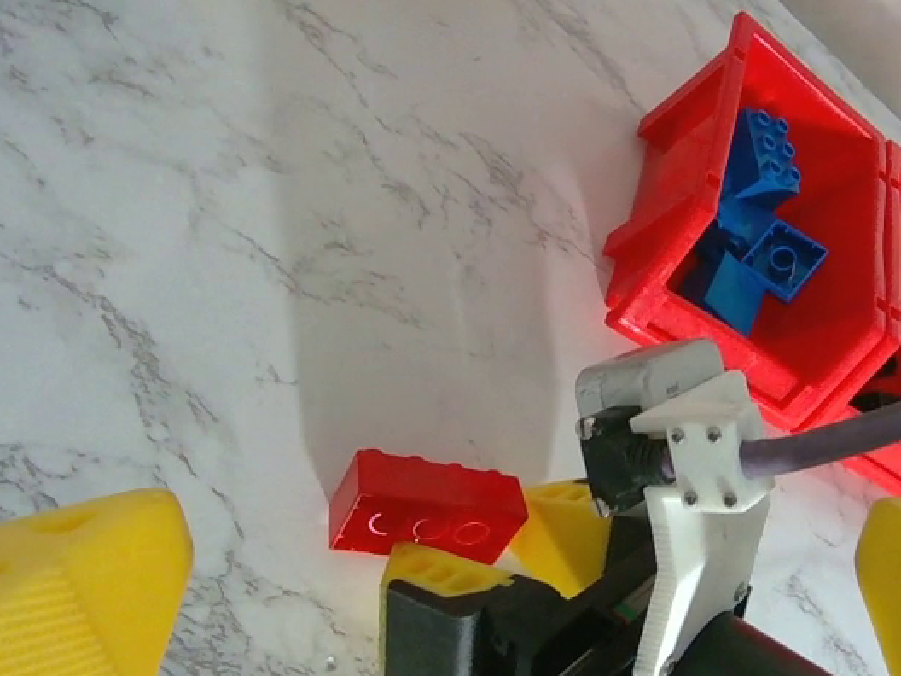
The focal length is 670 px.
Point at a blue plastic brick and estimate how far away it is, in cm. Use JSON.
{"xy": [785, 256], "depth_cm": 35.4}
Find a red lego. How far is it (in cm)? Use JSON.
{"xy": [391, 499], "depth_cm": 22.1}
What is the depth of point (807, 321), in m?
0.349
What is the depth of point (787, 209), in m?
0.408
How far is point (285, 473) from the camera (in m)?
0.239
